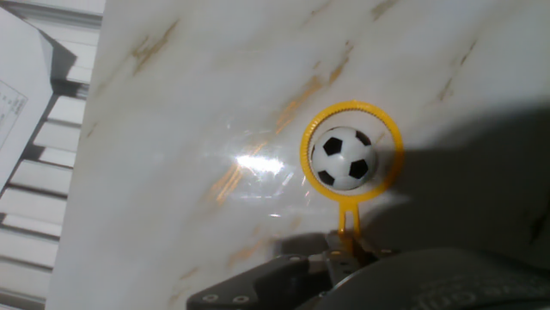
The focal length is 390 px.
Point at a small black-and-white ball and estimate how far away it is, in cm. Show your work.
Position in the image: (342, 153)
Endpoints: (311, 158), (375, 158)
Span in the image = 375 - 311 = 64 px
Actual span ≈ 3.4 cm
Distance = focal length × actual span / span in the image = 390 × 3.4 / 64 = 20.7 cm
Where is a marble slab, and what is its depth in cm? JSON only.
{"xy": [220, 72], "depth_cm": 24.1}
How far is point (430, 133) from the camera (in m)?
0.228
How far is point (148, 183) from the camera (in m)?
0.242
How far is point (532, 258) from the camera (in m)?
0.221
